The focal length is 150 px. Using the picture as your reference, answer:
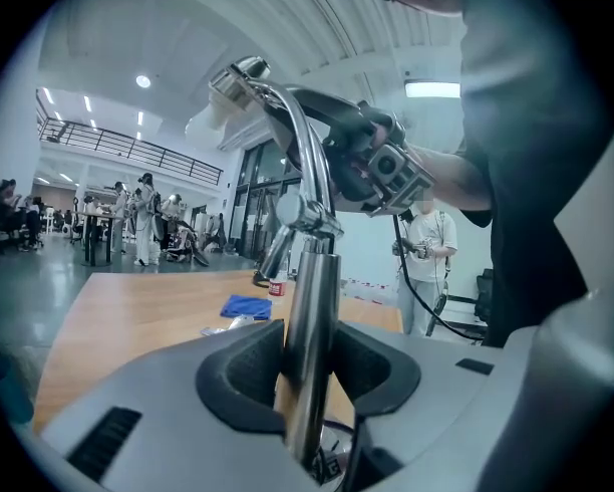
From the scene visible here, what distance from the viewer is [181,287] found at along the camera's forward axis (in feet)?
1.60

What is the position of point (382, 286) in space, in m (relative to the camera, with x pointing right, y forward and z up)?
(1.355, 2.498, -0.725)

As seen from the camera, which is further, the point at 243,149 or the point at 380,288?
the point at 243,149

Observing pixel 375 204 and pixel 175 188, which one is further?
pixel 175 188

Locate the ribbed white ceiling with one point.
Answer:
(335, 44)

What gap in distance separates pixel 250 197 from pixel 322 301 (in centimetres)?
519.0

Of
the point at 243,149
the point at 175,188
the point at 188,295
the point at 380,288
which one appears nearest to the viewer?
the point at 188,295

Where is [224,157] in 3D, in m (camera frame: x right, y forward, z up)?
(-3.270, 5.091, 3.542)

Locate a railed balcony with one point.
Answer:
(115, 147)

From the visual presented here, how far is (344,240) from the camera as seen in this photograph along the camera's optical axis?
114.82 inches

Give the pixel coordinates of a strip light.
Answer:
(432, 90)

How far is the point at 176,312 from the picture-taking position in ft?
1.05

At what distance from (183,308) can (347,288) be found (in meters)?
2.78

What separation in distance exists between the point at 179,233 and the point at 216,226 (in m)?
2.05

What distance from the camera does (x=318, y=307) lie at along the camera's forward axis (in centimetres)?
8.7

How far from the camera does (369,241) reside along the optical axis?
8.807ft

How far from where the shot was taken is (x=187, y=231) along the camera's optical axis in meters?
2.55

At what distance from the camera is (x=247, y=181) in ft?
15.82

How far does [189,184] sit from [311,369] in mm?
6295

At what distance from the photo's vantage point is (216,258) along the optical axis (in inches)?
141.83
